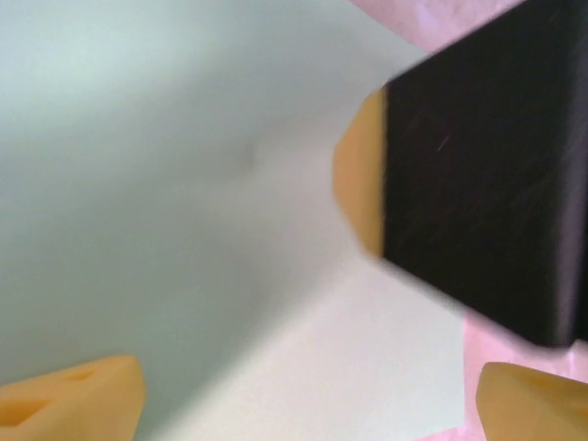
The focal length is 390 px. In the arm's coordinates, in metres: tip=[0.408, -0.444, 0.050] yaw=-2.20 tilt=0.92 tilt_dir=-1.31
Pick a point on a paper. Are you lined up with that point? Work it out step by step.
Paper: at (174, 234)
Where the gripper would land if lowered straight down: (248, 367)
Error right in the image ≈ -0.025 m
Error up in the image ≈ 0.036 m
Image right, in the arm's axes = (cos(yaw), sin(yaw)) = (cos(-2.20), sin(-2.20)) = (-0.589, -0.808)
Image up, in the arm's axes = (-sin(yaw), cos(yaw)) = (0.808, -0.589)
Move = error right × image right + error up × image up = -0.025 × (-0.589, -0.808) + 0.036 × (0.808, -0.589) = (0.044, -0.001) m
Goal = tip + move = (0.408, -0.444) + (0.044, -0.001) = (0.452, -0.445) m
Distance to move = √(0.044² + (-0.001)²) = 0.044 m
Lined up (within 0.02 m)? 0.044 ≥ 0.02, so no
